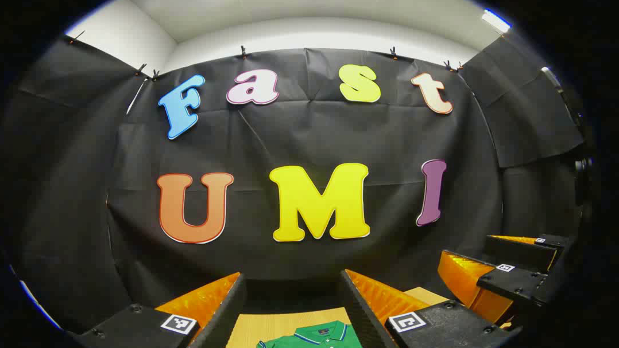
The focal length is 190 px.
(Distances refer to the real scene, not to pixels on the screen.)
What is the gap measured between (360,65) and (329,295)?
1.05m

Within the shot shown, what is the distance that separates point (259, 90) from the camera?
59.2 cm

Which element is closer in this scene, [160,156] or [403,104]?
[160,156]

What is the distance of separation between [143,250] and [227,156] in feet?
1.69

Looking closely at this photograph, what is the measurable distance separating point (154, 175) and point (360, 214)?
29.27 inches

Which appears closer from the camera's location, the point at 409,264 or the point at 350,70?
the point at 409,264

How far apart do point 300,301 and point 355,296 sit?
57.1cm

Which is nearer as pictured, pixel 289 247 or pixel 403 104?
pixel 289 247

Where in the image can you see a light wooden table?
[243, 346]

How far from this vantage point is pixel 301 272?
20.08 inches

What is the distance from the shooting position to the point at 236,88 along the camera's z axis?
1.918 feet

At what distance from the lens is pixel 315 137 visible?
0.59m

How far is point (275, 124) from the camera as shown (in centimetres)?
58.1

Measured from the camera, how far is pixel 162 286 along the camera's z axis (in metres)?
0.39

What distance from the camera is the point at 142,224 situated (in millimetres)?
418

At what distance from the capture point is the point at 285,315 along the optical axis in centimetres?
43.8

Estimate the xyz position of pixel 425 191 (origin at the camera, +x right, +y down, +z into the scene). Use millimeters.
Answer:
(451, 63, 606)

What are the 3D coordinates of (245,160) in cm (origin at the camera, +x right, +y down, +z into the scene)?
(-20.1, -5.2, 55.6)
